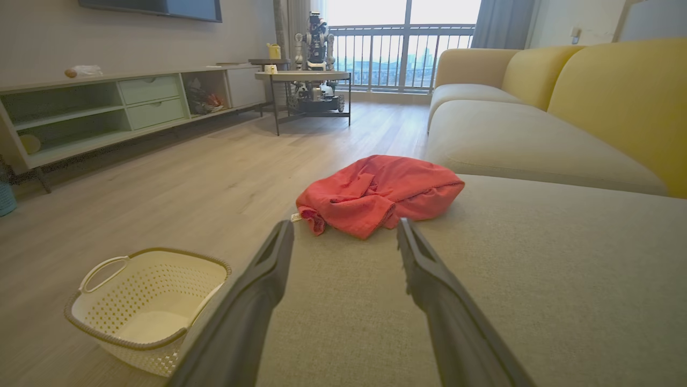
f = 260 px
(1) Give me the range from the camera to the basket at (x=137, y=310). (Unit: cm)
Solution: Roughly 65.2 centimetres
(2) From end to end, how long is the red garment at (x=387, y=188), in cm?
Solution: Roughly 21.7 centimetres
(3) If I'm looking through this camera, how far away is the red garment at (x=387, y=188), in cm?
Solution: Roughly 37.8 centimetres
